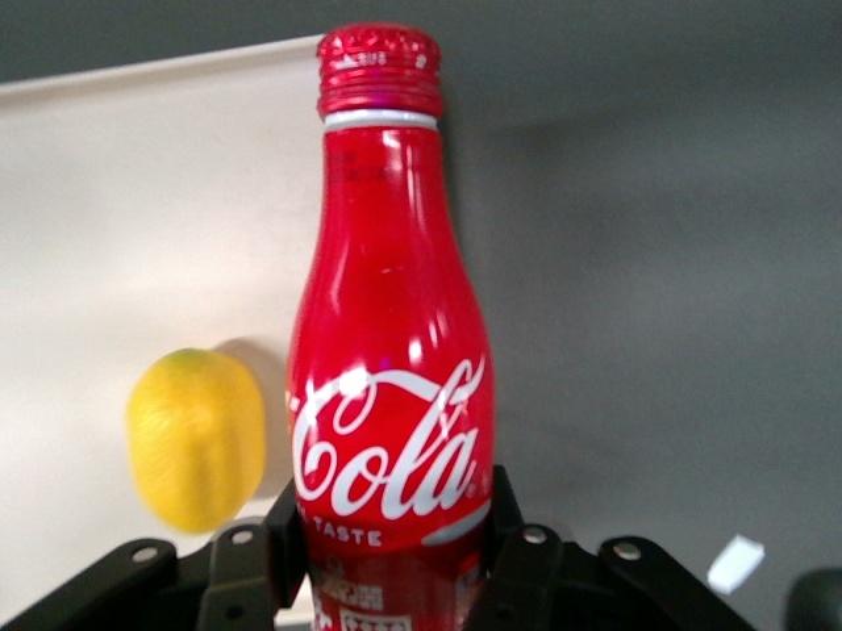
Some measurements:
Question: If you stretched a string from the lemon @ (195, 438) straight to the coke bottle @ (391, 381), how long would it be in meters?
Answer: 0.125 meters

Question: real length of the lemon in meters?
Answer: 0.077 meters

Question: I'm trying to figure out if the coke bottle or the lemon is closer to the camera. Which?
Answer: the coke bottle

